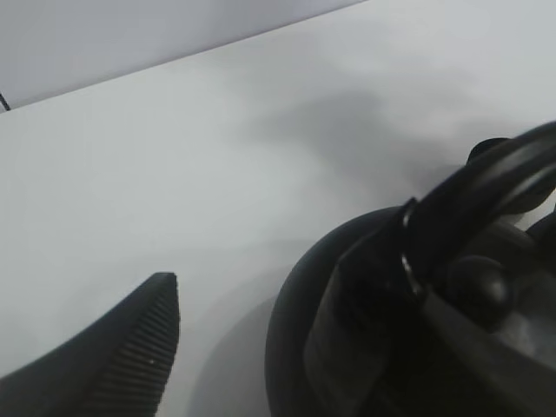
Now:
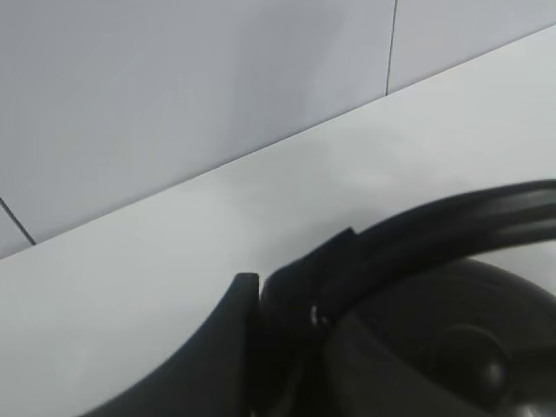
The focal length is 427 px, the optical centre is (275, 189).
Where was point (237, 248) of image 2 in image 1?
[223, 122]
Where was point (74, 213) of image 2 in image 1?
[51, 79]
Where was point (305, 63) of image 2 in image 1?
out of view
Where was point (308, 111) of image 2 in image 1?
[305, 0]
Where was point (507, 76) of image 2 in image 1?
out of view
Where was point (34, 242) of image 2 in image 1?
[8, 107]
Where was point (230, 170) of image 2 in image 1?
[219, 55]
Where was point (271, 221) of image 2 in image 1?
[260, 100]
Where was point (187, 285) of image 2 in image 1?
[170, 151]
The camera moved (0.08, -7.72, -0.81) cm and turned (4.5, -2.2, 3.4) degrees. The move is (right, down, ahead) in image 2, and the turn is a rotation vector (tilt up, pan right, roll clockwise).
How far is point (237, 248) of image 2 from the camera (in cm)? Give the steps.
In image 1: (223, 122)
Lens distortion: small
With the camera's turn undone = (223, 122) rotated by (-4.5, 2.2, -3.4) degrees = (237, 159)
Disparity in y = 159 - 248 = -89 px
Pixels from centre = 159 - 189 = -30 px
Depth = (focal length · move down - pixels from centre · move ahead) / disparity = (427 · (-7.72) - (-30) · (-0.81)) / (-89) = (-3296.44 - 24.3) / (-89) = -3320.74 / (-89) = 37.3 cm
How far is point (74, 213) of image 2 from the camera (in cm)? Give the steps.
In image 1: (51, 79)
Lens distortion: small
With the camera's turn undone = (51, 79) rotated by (-4.5, 2.2, -3.4) degrees = (70, 128)
Disparity in y = 128 - 213 = -85 px
Pixels from centre = 128 - 189 = -61 px
Depth = (focal length · move down - pixels from centre · move ahead) / disparity = (427 · (-7.72) - (-61) · (-0.81)) / (-85) = (-3296.44 - 49.41) / (-85) = -3345.85 / (-85) = 39.4 cm
